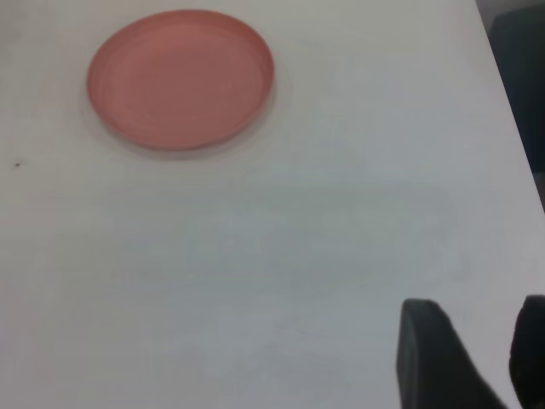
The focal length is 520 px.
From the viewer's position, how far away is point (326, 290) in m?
0.46

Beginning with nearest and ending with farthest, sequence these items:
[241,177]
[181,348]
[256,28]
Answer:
[181,348], [241,177], [256,28]

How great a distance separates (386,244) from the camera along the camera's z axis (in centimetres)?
47.8

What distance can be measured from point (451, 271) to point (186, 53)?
14.55 inches

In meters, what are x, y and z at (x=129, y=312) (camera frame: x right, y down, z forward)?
(-0.120, 0.090, 0.451)

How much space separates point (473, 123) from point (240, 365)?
34.3 centimetres

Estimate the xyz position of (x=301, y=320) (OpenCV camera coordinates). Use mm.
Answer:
(28, 96, 444)

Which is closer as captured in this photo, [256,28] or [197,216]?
[197,216]

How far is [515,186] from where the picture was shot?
0.50m

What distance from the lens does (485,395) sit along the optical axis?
8.6 centimetres

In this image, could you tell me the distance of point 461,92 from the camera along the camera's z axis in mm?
565

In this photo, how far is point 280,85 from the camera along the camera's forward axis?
1.885 ft

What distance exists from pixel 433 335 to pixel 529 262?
0.41 metres

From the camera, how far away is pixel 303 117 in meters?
0.55

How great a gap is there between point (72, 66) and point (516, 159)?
48.7 centimetres

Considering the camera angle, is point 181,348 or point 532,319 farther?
point 181,348

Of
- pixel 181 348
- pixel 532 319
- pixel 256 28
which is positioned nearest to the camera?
pixel 532 319

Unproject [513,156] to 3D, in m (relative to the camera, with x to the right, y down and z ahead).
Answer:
(0.244, -0.052, 0.521)

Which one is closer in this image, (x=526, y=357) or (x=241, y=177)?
(x=526, y=357)

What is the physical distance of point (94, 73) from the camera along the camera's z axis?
56.9 centimetres

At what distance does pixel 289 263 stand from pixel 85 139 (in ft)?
0.83

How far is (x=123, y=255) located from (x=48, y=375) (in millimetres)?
116

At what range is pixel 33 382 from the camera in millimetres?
423
